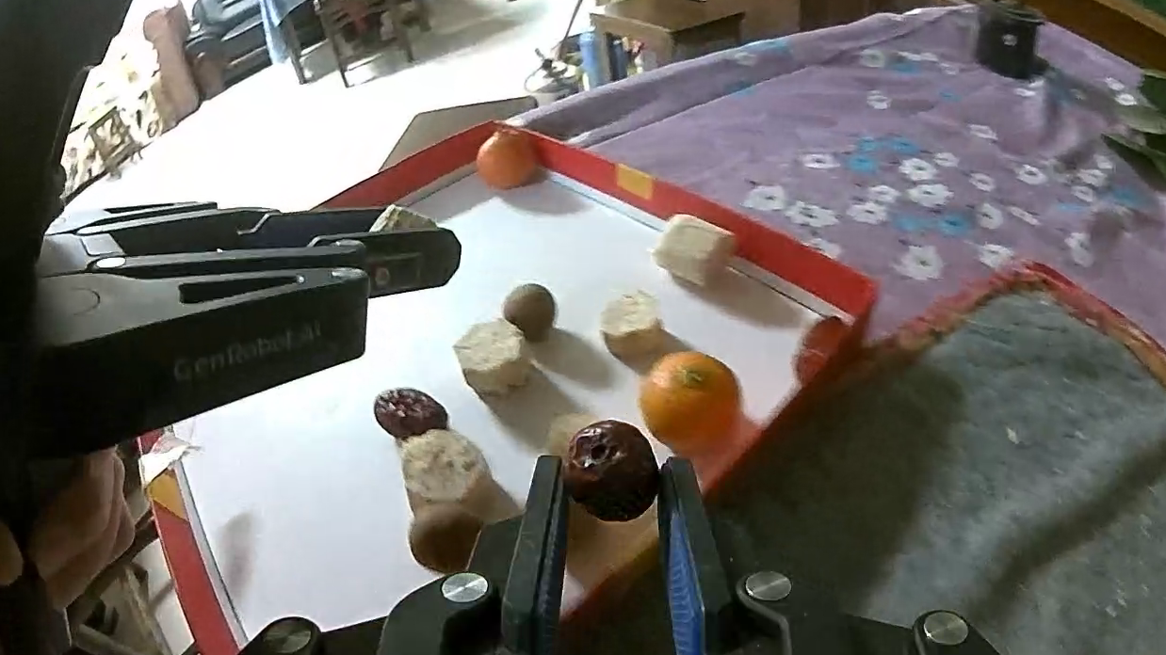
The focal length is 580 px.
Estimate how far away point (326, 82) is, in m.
2.843
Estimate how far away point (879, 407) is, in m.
0.198
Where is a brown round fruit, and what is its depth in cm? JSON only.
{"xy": [609, 469], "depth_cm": 10.6}
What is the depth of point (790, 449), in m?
0.191
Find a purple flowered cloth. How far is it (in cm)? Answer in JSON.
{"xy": [866, 137], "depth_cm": 33.3}
